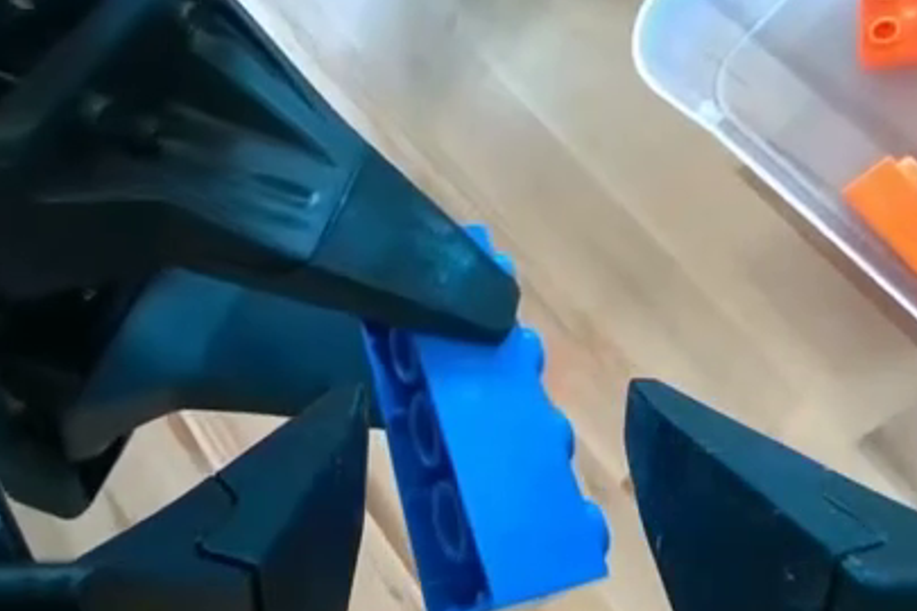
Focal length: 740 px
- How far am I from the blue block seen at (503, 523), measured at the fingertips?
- 2.3 centimeters
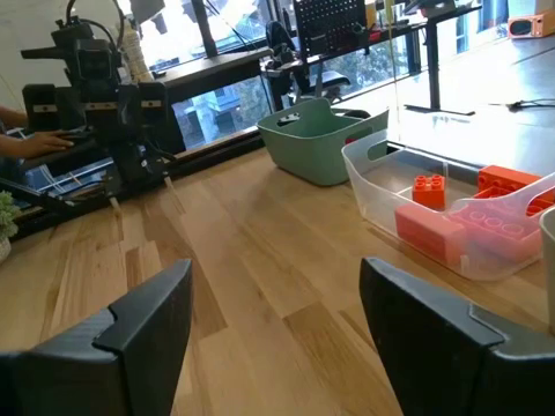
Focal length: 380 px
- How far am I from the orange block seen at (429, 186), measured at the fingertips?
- 35.7 centimeters
